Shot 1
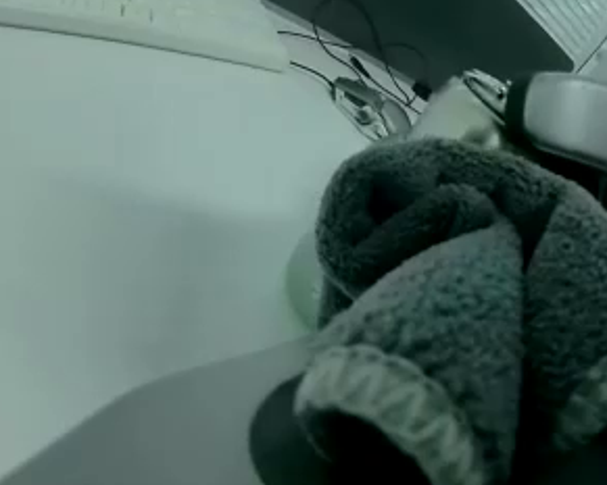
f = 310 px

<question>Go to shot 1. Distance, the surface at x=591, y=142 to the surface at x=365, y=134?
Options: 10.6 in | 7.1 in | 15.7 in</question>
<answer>10.6 in</answer>
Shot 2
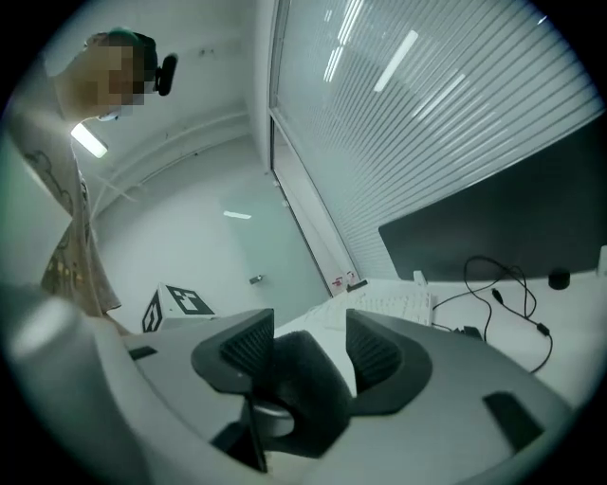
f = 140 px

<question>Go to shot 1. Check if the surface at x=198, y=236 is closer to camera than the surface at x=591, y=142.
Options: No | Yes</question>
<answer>No</answer>
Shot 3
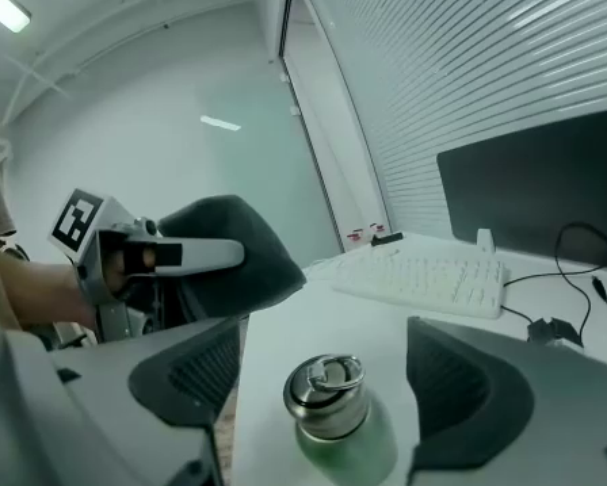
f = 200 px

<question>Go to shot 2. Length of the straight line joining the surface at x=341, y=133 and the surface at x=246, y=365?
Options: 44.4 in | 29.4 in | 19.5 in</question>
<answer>29.4 in</answer>
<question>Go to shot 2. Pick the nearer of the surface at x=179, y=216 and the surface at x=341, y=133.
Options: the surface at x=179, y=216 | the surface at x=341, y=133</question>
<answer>the surface at x=341, y=133</answer>
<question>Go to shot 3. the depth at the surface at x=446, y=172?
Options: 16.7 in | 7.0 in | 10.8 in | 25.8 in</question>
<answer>16.7 in</answer>
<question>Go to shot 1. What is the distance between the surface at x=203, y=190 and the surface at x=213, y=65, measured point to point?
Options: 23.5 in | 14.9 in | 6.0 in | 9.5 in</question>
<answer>6.0 in</answer>
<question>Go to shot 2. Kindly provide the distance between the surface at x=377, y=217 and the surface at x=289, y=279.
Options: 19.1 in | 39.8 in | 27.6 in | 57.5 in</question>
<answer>57.5 in</answer>
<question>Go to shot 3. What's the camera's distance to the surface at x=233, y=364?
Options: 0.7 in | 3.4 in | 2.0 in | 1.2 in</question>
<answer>3.4 in</answer>
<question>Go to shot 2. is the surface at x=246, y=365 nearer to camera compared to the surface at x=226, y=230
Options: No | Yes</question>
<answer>Yes</answer>
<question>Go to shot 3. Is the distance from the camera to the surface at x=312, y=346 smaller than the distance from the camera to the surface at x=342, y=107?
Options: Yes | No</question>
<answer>Yes</answer>
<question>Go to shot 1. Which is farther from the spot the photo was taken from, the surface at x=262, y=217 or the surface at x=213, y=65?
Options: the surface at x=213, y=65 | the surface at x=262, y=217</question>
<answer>the surface at x=213, y=65</answer>
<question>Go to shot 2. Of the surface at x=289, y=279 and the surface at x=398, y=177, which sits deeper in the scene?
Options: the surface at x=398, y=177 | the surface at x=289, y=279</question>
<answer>the surface at x=289, y=279</answer>
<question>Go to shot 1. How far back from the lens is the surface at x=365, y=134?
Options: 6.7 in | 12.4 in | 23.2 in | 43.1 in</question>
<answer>12.4 in</answer>
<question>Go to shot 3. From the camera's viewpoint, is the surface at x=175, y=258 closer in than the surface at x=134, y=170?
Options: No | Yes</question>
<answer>Yes</answer>
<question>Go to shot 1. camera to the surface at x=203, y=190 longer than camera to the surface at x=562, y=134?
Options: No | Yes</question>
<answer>Yes</answer>
